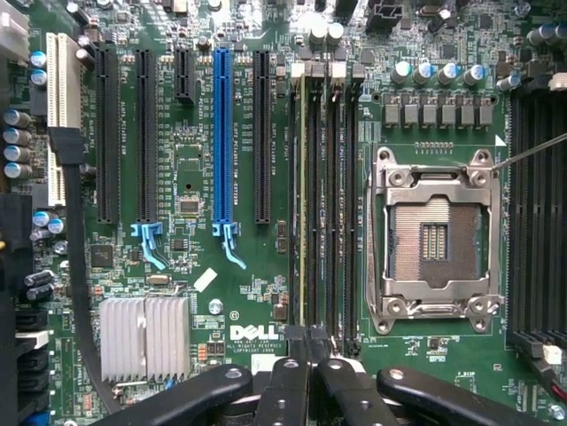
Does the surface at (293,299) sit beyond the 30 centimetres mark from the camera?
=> no
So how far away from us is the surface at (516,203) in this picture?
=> 19.3 centimetres
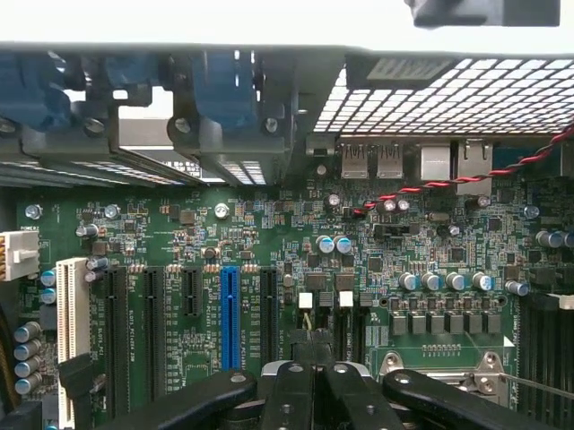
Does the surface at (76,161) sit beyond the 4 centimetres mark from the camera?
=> yes
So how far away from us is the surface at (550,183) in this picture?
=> 19.7 centimetres
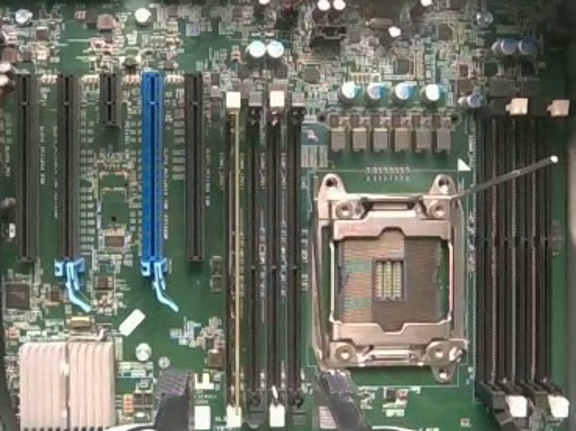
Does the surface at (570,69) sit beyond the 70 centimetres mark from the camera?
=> no
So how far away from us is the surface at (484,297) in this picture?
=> 32.3 centimetres
